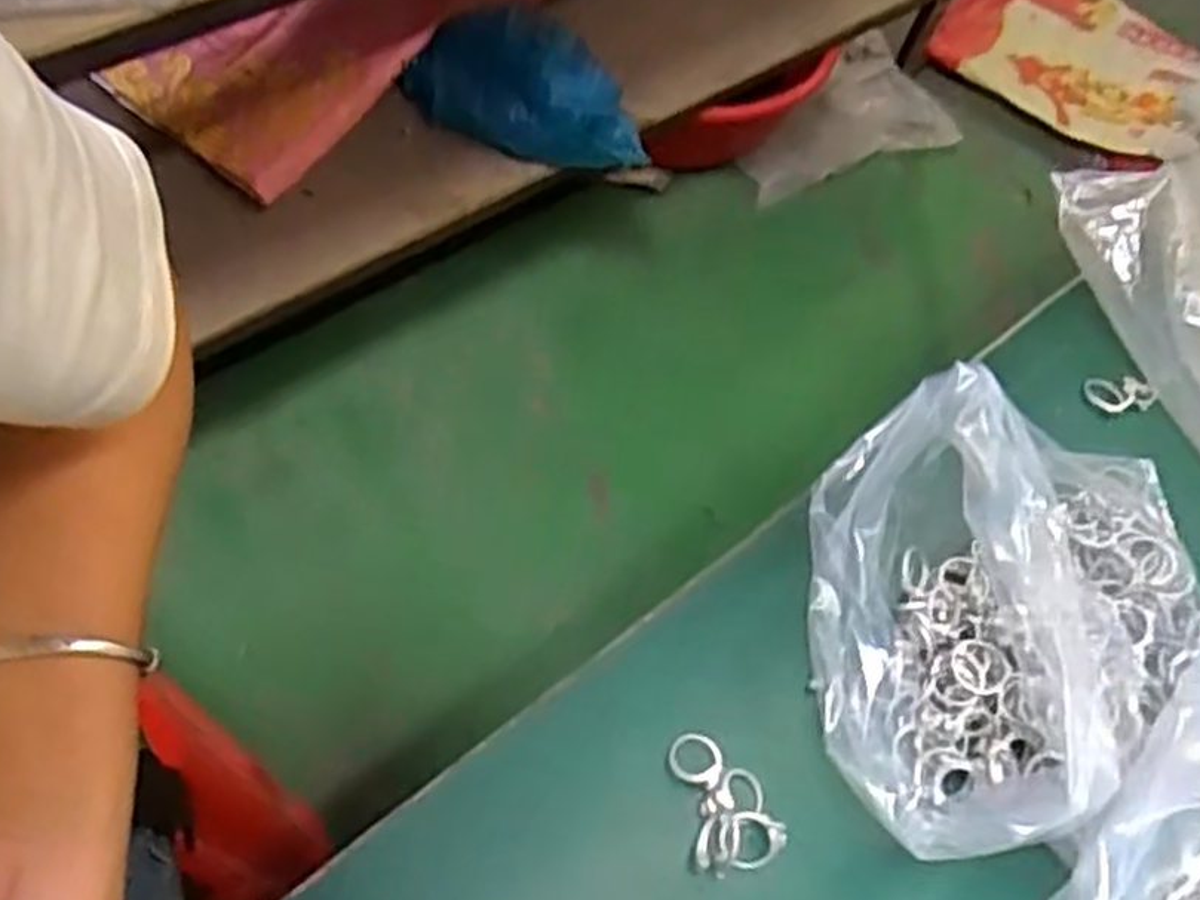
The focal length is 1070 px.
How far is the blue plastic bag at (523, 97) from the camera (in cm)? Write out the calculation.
Edges: (411, 60), (648, 161)
True size ≈ 29.7 cm
Size in pixels = √((648 − 411)² + (161 − 60)²) = 258 px
Depth = focal length × true size ÷ size in pixels = 1070 × 29.7 ÷ 258 = 123.2 cm
